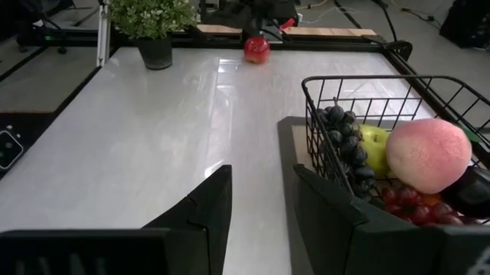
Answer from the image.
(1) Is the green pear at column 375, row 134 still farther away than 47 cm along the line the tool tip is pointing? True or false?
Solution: False
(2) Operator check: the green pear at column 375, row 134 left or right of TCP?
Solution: Right
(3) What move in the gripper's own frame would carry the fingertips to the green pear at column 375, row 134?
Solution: 16.3 cm to the right, 5.9 cm down, 21.7 cm forward
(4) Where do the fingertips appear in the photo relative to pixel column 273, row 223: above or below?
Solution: Above
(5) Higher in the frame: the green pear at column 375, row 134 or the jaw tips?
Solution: The green pear at column 375, row 134
